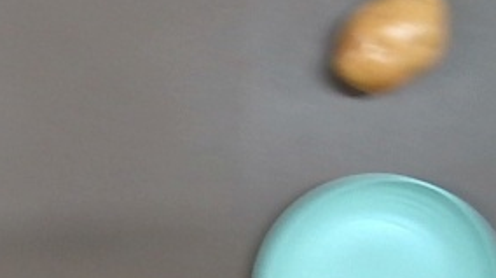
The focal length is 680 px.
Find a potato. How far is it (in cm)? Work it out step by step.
Pixel: (393, 41)
Edge pixels: (335, 73), (448, 4)
Span in pixels = √((448 - 335)² + (73 - 4)²) = 132 px
Real span ≈ 9.8 cm
Distance from the camera = focal length × real span / span in pixels = 680 × 9.8 / 132 = 50.5 cm
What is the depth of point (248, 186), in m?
0.569
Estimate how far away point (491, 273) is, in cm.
54.0
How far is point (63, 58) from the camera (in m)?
0.572
